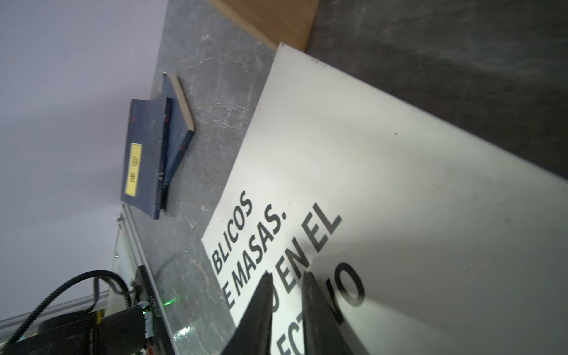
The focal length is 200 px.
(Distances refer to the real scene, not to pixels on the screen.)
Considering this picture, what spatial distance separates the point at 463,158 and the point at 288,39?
0.13 meters

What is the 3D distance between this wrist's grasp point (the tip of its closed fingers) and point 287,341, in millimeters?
46

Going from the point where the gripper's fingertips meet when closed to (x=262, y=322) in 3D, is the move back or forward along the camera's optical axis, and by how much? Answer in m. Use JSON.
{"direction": "back", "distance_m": 0.027}

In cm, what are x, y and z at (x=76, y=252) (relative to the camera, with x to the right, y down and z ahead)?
(-53.1, 19.2, 50.0)

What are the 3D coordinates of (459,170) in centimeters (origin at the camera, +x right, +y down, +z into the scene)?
(6.5, 0.0, 7.6)

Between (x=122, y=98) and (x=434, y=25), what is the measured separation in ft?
1.81

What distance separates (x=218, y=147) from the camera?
0.783ft

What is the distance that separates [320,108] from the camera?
0.365 feet

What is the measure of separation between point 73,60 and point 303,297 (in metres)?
0.55

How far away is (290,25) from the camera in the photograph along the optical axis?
0.14 meters

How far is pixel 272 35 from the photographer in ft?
0.44

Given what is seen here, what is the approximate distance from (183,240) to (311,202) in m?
0.25

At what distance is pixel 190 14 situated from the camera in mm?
322

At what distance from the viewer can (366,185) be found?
9.1cm

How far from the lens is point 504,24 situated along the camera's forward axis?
88 mm

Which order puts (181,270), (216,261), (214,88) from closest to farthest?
1. (216,261)
2. (214,88)
3. (181,270)

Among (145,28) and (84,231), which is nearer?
(145,28)

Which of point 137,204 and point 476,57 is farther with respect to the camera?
point 137,204

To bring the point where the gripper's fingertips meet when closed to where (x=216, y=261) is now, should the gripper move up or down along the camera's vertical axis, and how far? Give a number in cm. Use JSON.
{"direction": "down", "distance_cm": 2.1}

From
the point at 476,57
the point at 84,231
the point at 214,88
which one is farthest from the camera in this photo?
the point at 84,231

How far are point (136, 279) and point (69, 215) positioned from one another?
23.9 cm

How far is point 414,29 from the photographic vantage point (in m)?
0.11

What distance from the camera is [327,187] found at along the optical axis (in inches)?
4.12

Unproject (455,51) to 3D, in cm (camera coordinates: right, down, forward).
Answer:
(8.3, -5.6, 9.8)

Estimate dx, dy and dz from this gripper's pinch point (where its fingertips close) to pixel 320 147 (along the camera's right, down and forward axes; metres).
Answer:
(0.019, -0.063, 0.014)

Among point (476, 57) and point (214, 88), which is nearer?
point (476, 57)

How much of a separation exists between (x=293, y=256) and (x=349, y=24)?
0.482 ft
